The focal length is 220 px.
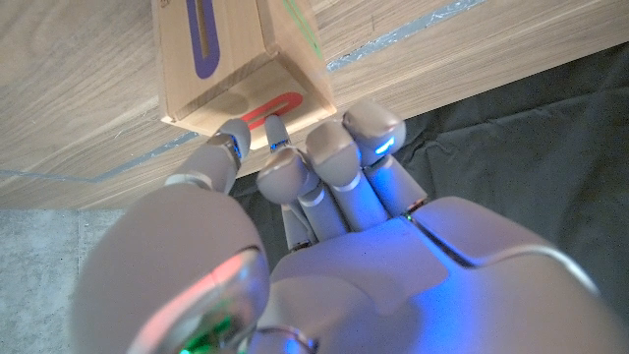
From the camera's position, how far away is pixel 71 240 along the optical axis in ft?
1.79

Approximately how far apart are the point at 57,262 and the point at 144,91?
0.57m

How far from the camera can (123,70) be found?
203mm

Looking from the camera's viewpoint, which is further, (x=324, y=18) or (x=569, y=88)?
(x=569, y=88)

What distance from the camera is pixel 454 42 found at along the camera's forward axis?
278mm

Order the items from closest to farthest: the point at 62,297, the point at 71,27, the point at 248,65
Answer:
the point at 248,65, the point at 71,27, the point at 62,297

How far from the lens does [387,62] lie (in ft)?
0.93

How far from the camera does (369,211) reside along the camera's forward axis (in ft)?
0.30

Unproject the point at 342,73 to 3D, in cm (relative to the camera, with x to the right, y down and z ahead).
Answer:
(4.3, -13.0, 28.4)

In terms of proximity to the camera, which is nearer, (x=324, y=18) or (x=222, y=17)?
(x=222, y=17)

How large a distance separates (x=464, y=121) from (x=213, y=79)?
0.52 meters

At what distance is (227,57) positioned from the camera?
11.4cm

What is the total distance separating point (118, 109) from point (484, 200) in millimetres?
614

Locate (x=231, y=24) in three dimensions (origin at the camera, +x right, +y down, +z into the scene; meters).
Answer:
(-0.041, -0.076, 0.114)

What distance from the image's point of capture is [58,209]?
1.752ft

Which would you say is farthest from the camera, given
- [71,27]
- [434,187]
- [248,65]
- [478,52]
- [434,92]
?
[434,187]

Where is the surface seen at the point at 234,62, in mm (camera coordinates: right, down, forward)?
(-38, -56, 112)

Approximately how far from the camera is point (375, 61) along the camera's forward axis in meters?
0.28

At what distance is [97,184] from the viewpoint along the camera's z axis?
16.69 inches

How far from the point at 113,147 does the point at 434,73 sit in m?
0.49

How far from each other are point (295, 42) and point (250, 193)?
0.52m

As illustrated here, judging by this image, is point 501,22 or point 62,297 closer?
point 501,22

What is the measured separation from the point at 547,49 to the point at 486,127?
5.43 inches
